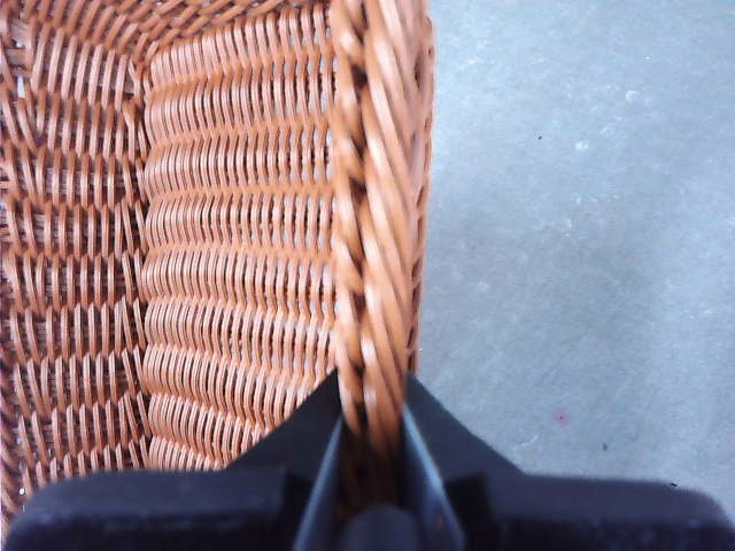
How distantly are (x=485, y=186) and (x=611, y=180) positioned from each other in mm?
118

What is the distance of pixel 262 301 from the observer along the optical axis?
170 millimetres

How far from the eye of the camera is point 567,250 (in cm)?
46.8

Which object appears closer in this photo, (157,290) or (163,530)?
(163,530)

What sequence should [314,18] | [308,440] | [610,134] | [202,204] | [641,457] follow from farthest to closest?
[610,134] → [641,457] → [202,204] → [314,18] → [308,440]

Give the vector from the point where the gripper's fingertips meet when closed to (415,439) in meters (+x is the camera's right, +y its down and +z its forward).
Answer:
(0.007, 0.003, -0.042)

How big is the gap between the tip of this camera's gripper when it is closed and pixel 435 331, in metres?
0.319

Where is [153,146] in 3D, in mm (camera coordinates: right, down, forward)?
(-89, -51, 207)

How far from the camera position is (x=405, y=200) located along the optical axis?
90 mm

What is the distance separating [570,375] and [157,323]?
0.334m

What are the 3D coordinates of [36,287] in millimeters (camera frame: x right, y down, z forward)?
(-127, 5, 193)

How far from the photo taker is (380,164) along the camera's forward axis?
0.088m

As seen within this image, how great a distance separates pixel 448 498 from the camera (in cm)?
7.0

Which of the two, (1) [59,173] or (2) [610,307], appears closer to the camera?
(1) [59,173]

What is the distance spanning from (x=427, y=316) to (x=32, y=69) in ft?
1.103

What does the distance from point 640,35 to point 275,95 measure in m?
0.547

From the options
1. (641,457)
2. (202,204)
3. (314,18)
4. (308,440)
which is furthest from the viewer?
(641,457)

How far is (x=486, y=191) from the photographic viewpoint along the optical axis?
500 millimetres

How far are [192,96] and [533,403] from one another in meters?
0.343

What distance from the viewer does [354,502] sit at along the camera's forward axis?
9.1 centimetres

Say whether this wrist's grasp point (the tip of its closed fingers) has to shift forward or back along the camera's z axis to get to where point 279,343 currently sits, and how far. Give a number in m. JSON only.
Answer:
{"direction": "forward", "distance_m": 0.032}

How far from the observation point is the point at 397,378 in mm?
92

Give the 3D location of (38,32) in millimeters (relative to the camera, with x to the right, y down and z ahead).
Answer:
(-120, -86, 184)

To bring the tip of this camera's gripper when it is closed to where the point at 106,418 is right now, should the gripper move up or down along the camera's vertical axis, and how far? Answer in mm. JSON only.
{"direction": "down", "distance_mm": 32}

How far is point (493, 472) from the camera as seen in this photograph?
0.079 m

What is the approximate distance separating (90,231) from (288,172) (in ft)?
0.303

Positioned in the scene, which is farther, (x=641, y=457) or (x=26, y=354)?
(x=641, y=457)
